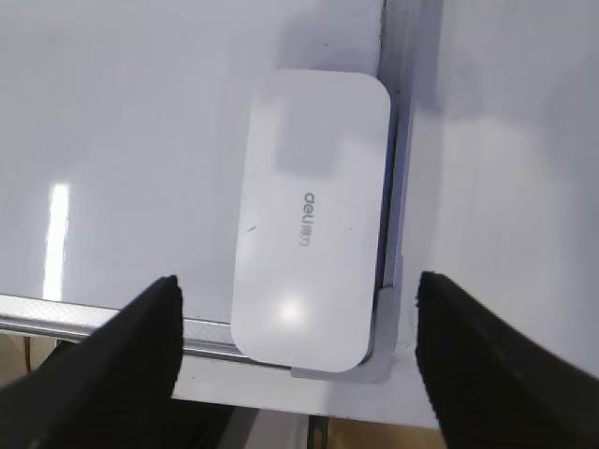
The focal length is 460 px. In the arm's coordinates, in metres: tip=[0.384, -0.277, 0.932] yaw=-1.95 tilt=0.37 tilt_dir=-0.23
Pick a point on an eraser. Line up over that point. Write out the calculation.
Eraser: pixel (309, 220)
Spot straight below the gripper: (305, 252)
Gap right in the image ≈ 0.002 m
Gap up in the image ≈ 0.014 m
Image right, in the arm's axes = (cos(yaw), sin(yaw)) = (cos(-1.95), sin(-1.95)) = (-0.370, -0.929)
Image up, in the arm's axes = (-sin(yaw), cos(yaw)) = (0.929, -0.370)
Move = gap right × image right + gap up × image up = 0.002 × (-0.370, -0.929) + 0.014 × (0.929, -0.370) = (0.012, -0.007) m
Goal = tip + move = (0.384, -0.277) + (0.012, -0.007) = (0.396, -0.284) m
Distance to move = √(0.012² + (-0.007)²) = 0.014 m
Already lined up (within 0.02 m)? 0.014 < 0.02, so yes
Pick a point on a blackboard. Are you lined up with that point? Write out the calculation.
Blackboard: pixel (131, 141)
Spot straight below the gripper: (305, 252)
Gap right in the image ≈ -0.092 m
Gap up in the image ≈ 0.054 m
Image right, in the arm's axes = (cos(yaw), sin(yaw)) = (cos(-1.95), sin(-1.95)) = (-0.370, -0.929)
Image up, in the arm's axes = (-sin(yaw), cos(yaw)) = (0.929, -0.370)
Move = gap right × image right + gap up × image up = -0.092 × (-0.370, -0.929) + 0.054 × (0.929, -0.370) = (0.084, 0.065) m
Goal = tip + move = (0.384, -0.277) + (0.084, 0.065) = (0.468, -0.212) m
Distance to move = √(0.084² + 0.065²) = 0.106 m
Lined up (within 0.02 m)? 0.106 ≥ 0.02, so no
